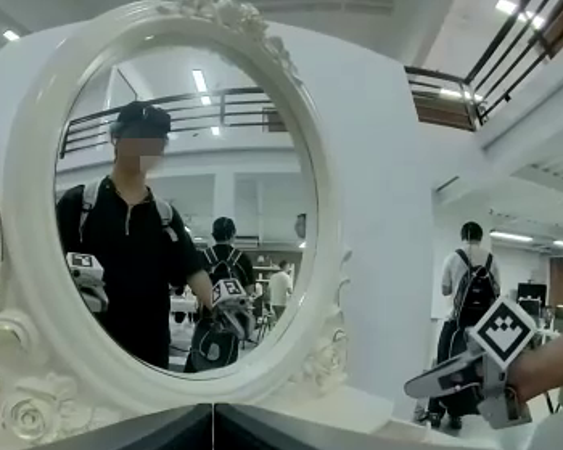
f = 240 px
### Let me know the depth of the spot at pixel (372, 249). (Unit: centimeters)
78.6 centimeters

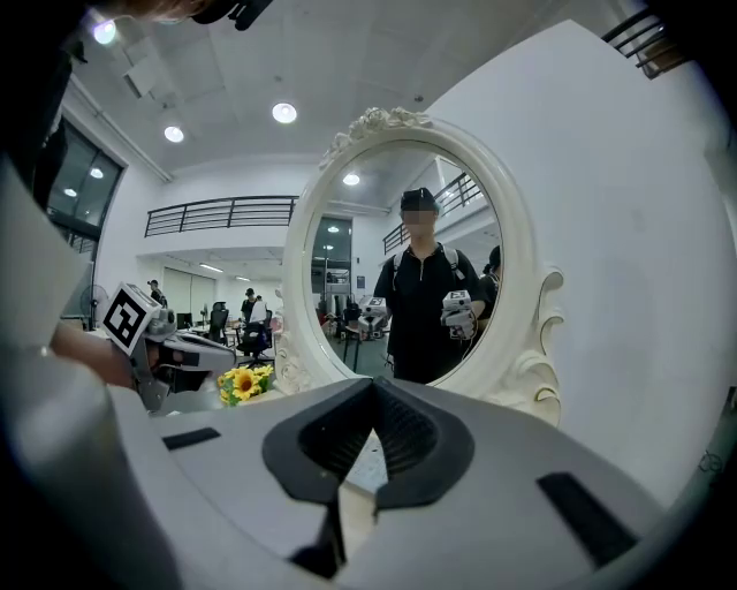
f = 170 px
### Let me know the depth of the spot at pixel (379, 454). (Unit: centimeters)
25.0 centimeters

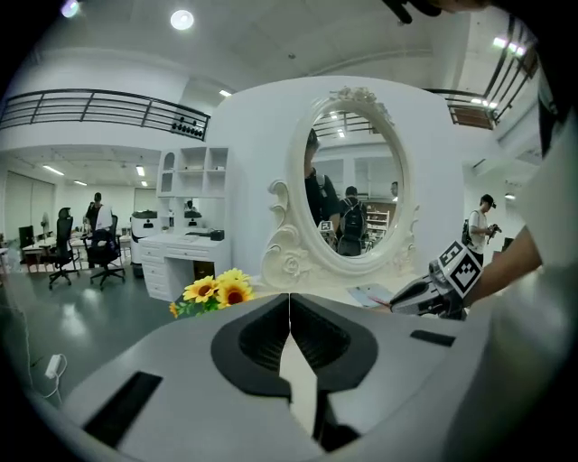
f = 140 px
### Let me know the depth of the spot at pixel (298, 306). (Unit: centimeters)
9.2 centimeters

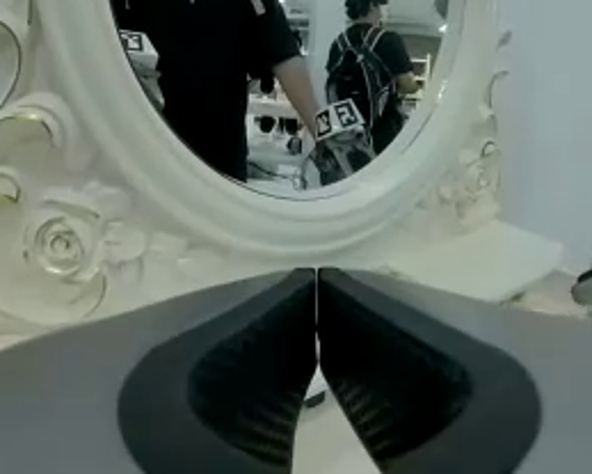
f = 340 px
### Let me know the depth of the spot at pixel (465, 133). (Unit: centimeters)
42.7 centimeters

